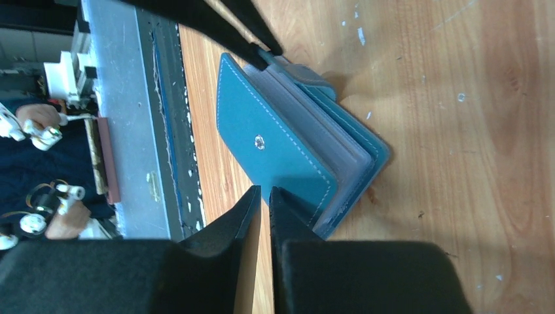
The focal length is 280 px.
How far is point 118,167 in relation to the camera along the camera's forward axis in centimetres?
62.3

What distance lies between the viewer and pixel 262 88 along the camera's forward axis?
155 millimetres

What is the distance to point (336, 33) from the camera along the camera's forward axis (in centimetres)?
14.6

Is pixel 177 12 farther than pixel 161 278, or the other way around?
pixel 177 12

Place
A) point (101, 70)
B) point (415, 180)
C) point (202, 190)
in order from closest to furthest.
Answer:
point (415, 180)
point (202, 190)
point (101, 70)

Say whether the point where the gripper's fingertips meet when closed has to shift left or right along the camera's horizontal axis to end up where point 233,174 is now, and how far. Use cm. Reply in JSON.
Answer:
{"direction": "left", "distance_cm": 3.0}

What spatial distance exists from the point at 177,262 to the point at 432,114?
0.372 feet

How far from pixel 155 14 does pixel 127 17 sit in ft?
1.410

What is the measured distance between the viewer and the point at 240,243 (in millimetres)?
83

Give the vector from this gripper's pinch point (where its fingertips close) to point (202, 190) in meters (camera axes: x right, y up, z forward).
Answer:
(-0.072, -0.017, 0.152)

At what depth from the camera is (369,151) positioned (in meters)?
0.132

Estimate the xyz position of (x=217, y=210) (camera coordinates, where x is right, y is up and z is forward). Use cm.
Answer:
(-5.7, -5.4, 28.0)

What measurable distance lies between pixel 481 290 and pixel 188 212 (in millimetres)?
298

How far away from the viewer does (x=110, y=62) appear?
55.0 cm

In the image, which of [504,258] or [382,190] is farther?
[382,190]

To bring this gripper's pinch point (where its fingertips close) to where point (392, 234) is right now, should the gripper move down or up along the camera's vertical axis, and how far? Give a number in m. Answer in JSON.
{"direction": "down", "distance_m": 0.019}

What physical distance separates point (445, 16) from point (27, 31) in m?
4.507

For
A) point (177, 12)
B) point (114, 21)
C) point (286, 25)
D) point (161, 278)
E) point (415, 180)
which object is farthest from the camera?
point (114, 21)

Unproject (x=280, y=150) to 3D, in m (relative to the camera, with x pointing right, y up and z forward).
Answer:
(0.003, 0.002, 0.137)

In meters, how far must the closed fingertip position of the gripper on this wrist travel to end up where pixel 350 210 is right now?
0.049

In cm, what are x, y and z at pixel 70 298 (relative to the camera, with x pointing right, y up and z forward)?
(-2.2, -1.5, 3.0)

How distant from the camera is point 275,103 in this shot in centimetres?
14.8

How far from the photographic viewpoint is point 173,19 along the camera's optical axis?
77 millimetres

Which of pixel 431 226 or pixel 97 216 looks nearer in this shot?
pixel 431 226

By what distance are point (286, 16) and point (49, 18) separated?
14.112 feet

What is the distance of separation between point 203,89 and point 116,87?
1.197ft

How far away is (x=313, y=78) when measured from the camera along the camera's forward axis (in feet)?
0.475
